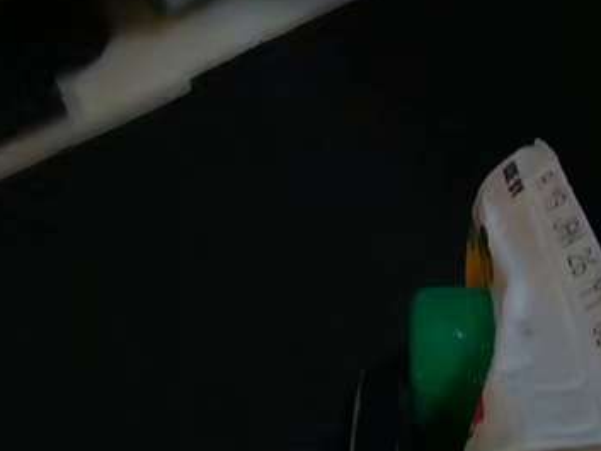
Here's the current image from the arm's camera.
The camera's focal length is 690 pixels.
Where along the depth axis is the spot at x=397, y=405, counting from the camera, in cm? Approx. 8.4 cm
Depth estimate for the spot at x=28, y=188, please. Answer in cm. Approx. 75.5 cm
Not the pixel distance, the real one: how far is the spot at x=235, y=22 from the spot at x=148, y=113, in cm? Approx. 13.1 cm
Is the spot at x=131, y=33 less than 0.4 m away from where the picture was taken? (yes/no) No
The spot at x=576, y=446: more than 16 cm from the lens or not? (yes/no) No
